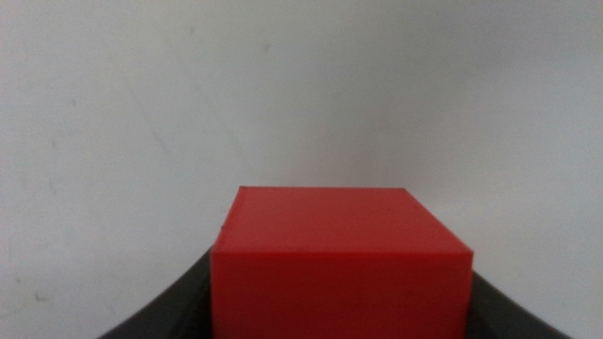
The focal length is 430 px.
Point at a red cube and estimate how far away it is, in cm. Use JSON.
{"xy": [340, 264], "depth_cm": 8.6}
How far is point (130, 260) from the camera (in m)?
0.181
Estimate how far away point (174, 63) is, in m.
0.169
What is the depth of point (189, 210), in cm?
17.6
